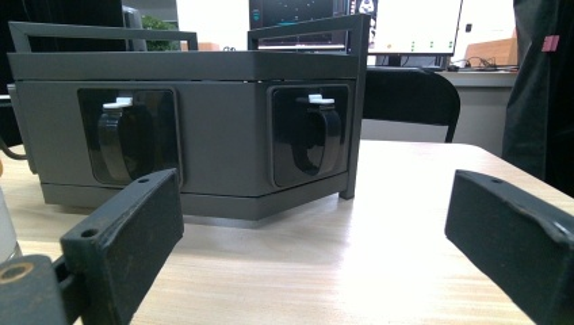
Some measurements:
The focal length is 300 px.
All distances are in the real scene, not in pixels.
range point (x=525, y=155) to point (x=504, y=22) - 262.9 centimeters
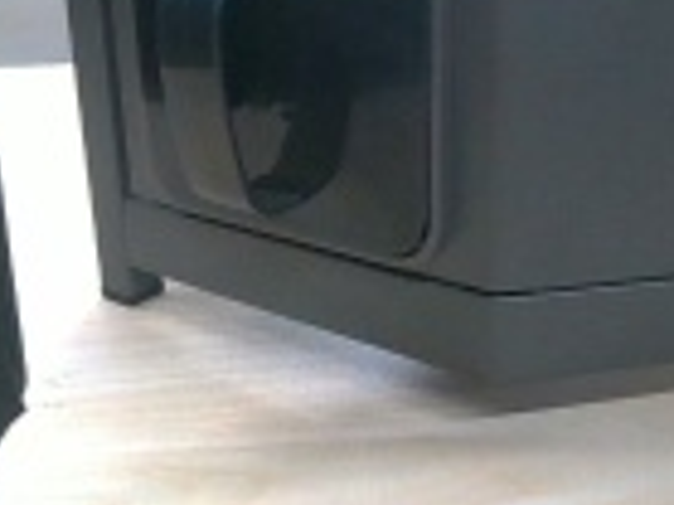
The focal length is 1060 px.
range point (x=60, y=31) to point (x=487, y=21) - 150.6 centimeters
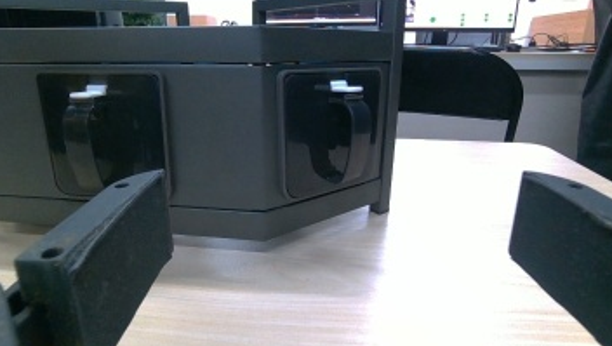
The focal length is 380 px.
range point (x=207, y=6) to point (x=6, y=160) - 369.8 centimeters
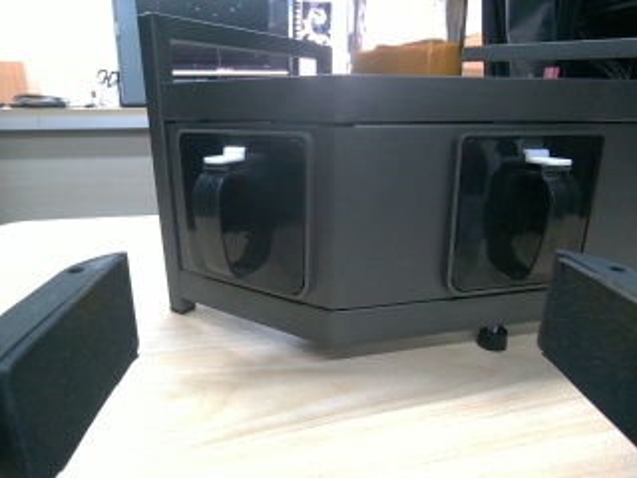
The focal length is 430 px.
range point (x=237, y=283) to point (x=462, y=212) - 10.7 centimeters
